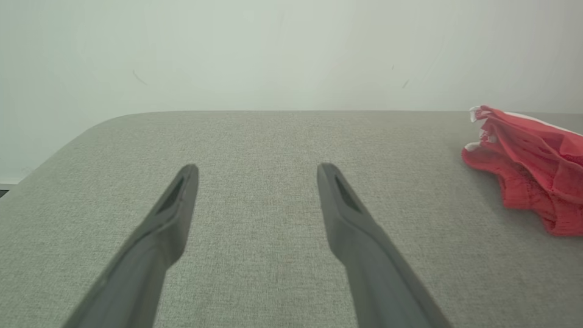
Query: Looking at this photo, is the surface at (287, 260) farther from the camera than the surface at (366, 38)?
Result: no
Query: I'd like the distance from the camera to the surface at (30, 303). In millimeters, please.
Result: Looking through the camera, the surface at (30, 303) is about 189 millimeters away.
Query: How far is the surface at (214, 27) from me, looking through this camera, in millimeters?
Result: The image puts the surface at (214, 27) at a depth of 595 millimeters.
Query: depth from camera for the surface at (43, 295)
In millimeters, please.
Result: The image puts the surface at (43, 295) at a depth of 196 millimeters.
